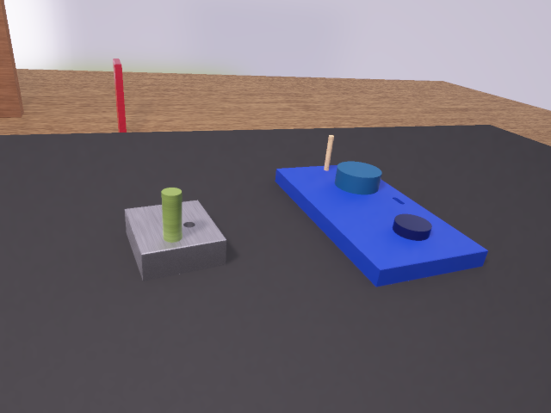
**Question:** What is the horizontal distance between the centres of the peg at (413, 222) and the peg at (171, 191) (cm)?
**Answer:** 19.2

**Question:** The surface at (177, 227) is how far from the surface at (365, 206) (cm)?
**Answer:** 17.9

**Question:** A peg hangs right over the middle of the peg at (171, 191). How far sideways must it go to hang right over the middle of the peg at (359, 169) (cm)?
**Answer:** 20.9

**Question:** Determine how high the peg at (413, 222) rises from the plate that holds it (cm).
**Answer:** 0.9

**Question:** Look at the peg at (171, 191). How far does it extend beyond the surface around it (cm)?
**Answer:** 3.5

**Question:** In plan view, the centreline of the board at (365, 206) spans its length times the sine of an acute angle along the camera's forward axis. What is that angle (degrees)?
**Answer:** 68

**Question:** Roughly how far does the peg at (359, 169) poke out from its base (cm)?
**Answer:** 1.8

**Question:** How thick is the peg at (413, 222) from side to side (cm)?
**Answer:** 3.0

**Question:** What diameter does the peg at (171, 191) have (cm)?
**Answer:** 1.3

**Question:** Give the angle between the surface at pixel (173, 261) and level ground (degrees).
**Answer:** 90

